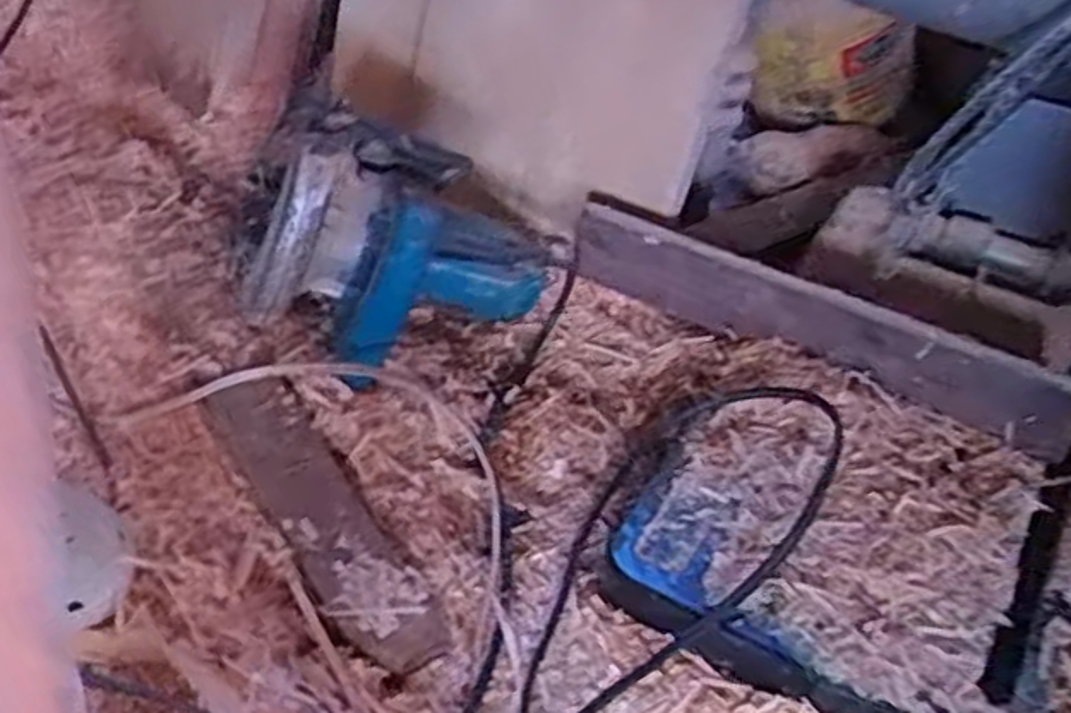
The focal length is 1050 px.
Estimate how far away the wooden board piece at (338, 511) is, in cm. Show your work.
Edge pixels: (228, 388), (419, 669)
True size ≈ 22.0 cm
Apparent size = √((419 - 228)² + (669 - 388)²) = 340 px
Distance from the camera = focal length · true size / apparent size = 1050 · 22.0 / 340 = 67.9 cm
